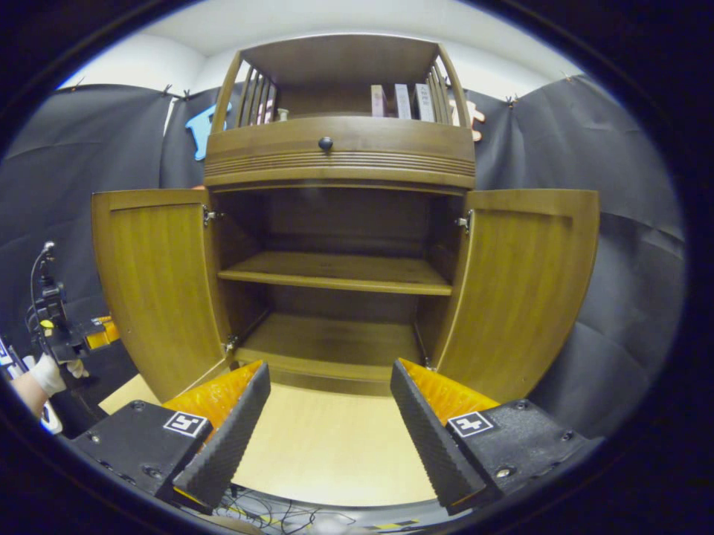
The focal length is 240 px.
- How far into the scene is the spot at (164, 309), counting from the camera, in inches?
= 14
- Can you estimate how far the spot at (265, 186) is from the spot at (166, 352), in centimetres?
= 44
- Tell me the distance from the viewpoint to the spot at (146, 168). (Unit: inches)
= 29
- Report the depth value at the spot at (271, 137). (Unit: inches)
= 15
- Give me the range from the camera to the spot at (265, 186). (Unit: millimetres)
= 424
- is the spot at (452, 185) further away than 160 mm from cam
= yes
